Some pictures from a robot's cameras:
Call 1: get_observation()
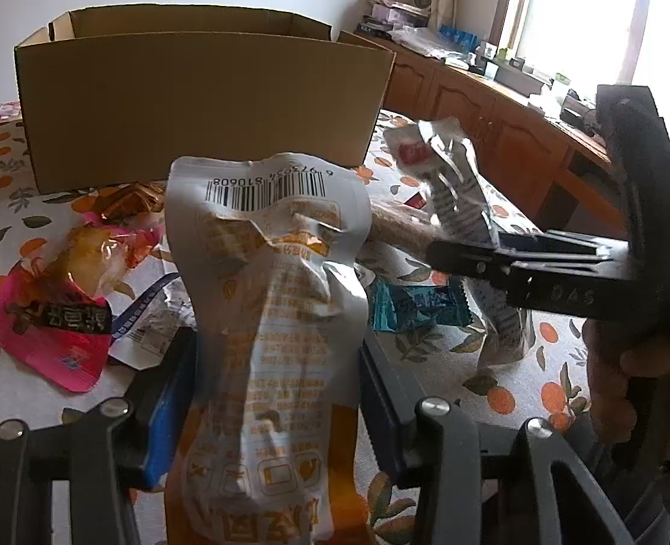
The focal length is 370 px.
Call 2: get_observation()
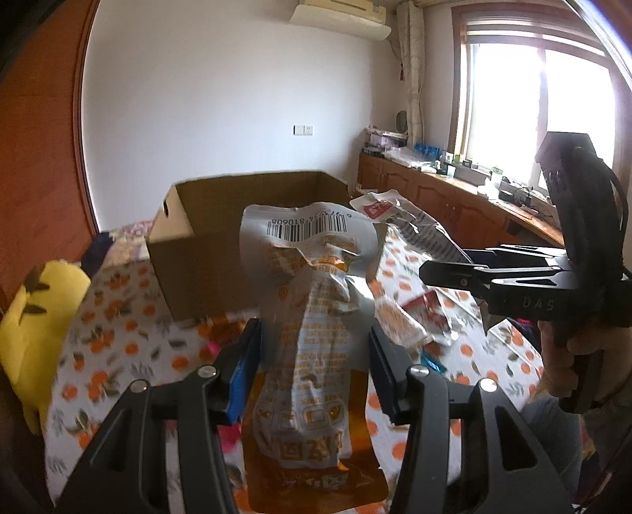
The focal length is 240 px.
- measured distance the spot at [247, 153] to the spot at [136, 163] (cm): 95.2
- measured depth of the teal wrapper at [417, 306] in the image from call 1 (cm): 22.6
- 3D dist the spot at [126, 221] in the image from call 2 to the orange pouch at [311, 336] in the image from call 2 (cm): 228.6
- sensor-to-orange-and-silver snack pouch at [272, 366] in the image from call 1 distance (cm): 9.2
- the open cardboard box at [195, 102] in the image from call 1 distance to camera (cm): 23.0
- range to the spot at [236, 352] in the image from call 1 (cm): 9.2
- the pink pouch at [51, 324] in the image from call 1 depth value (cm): 14.5
